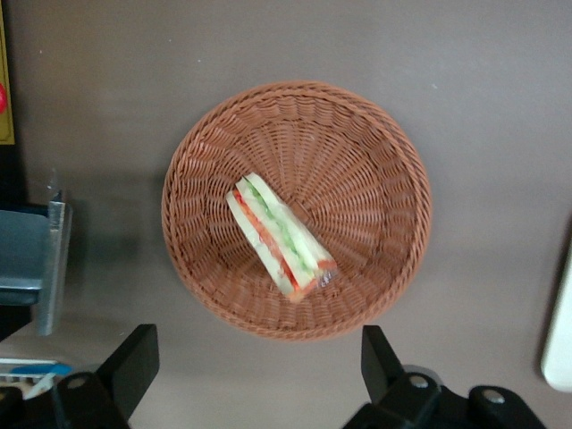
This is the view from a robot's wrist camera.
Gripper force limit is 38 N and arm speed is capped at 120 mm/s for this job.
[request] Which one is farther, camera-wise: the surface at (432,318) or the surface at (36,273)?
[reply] the surface at (432,318)
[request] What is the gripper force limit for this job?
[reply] 38 N
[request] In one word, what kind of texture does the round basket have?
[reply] Woven
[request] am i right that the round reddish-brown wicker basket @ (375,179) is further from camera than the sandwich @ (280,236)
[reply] yes
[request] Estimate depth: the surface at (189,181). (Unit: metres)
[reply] ~0.387 m
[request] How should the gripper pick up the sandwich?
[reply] Grip it gently across its narrow sides so the soft filling isn't crushed.
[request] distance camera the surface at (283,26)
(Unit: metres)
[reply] ~0.380 m
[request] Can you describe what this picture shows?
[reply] A wrapped sandwich sits in a round reddish-brown wicker basket on a grey surface, with black gripper fingers at the bottom edge and a few other items partly visible at the sides.
